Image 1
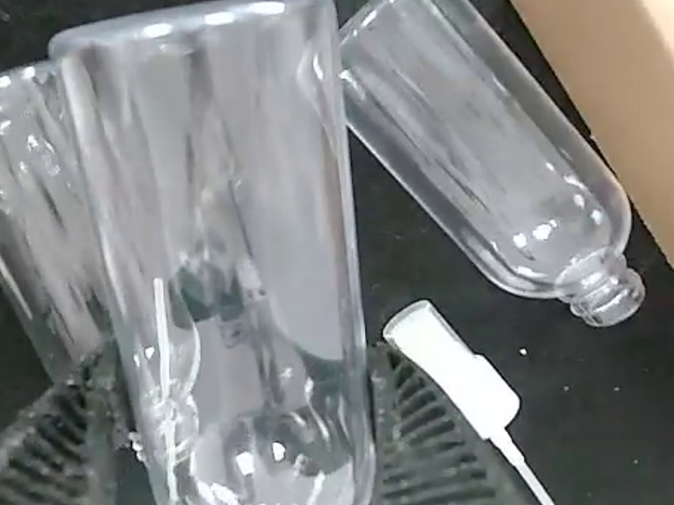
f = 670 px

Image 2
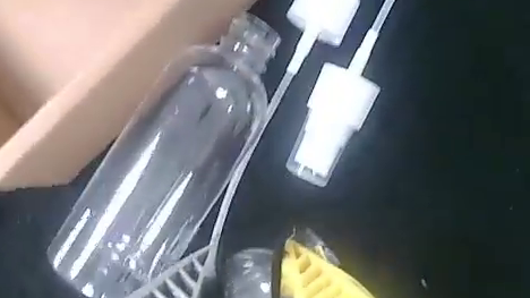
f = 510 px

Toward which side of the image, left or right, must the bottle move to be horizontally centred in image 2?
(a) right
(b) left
(a)

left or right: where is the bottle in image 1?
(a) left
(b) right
(b)

